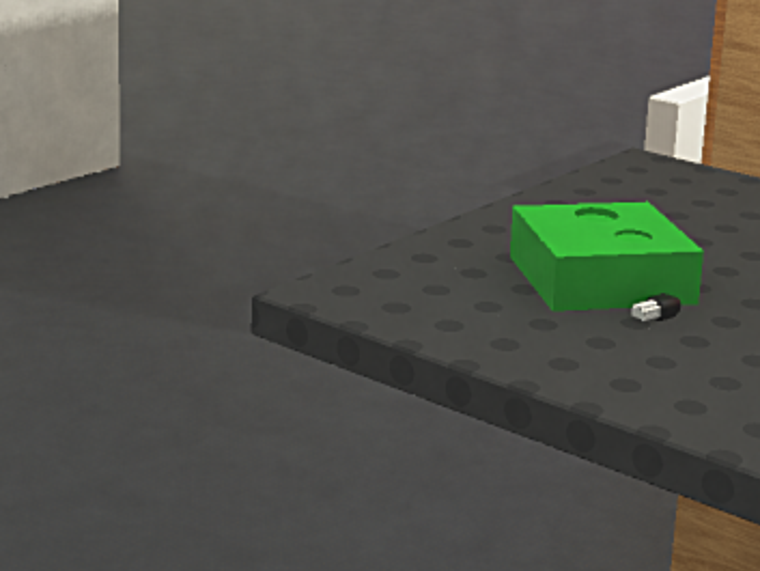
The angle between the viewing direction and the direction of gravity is 69 degrees.
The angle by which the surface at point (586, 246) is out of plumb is 88 degrees.
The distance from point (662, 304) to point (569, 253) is 70mm.
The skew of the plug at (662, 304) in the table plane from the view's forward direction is 55 degrees.
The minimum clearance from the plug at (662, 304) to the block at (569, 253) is 8mm.
